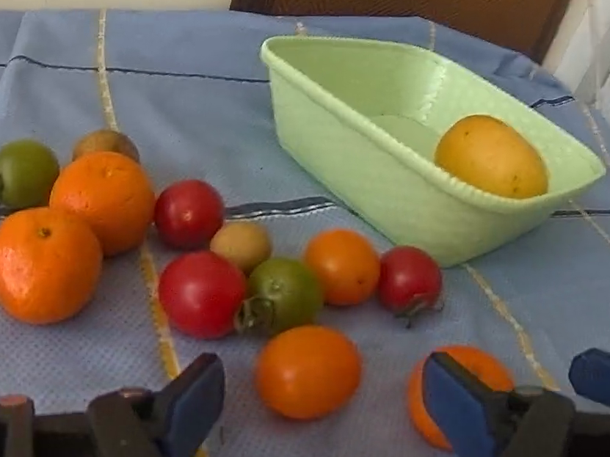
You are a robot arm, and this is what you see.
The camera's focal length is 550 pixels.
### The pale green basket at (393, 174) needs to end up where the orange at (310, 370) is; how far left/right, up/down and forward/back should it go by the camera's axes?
left: 1.3 in, down: 2.6 in and back: 3.0 in

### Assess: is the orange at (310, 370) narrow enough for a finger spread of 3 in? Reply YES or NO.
YES

